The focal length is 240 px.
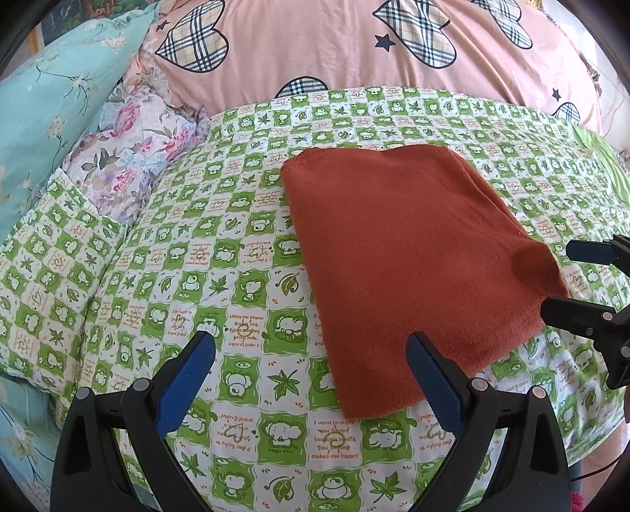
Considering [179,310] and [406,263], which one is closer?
[406,263]

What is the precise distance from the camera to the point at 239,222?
31.6 cm

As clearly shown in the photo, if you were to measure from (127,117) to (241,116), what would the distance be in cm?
28.1

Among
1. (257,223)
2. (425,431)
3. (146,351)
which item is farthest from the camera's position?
(257,223)

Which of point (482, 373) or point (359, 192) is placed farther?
point (359, 192)

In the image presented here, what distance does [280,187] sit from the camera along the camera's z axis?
1.145ft

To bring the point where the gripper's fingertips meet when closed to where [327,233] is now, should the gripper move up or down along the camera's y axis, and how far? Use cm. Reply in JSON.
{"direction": "up", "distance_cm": 6.3}

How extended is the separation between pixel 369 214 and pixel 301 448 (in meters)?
0.22

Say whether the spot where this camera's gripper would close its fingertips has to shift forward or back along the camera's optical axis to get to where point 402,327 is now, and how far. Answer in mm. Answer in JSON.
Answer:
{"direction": "forward", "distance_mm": 36}

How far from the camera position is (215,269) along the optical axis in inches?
10.80

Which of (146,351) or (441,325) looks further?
(146,351)

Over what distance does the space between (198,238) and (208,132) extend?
350 mm

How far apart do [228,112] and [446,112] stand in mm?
498

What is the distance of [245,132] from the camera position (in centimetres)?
45.0

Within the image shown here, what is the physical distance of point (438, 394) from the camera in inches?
2.97

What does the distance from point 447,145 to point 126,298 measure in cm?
57.1

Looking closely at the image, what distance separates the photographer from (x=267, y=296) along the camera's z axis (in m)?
0.24

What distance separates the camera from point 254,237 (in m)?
0.29

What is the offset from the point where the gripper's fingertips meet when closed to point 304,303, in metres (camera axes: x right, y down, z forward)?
(-0.004, 0.003, 0.101)

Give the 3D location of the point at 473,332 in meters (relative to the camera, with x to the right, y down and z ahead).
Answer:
(0.125, 0.052, 0.149)

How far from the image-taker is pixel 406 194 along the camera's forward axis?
24.6 cm

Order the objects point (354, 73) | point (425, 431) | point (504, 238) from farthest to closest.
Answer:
point (354, 73) > point (504, 238) > point (425, 431)

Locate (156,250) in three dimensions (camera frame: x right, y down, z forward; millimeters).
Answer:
(-233, -21, 314)

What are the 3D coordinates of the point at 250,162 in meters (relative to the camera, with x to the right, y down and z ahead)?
(-0.105, -0.178, 0.391)

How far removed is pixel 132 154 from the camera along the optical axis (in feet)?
1.23

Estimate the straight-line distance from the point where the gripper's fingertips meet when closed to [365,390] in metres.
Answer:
0.07

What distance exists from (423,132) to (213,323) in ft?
1.50
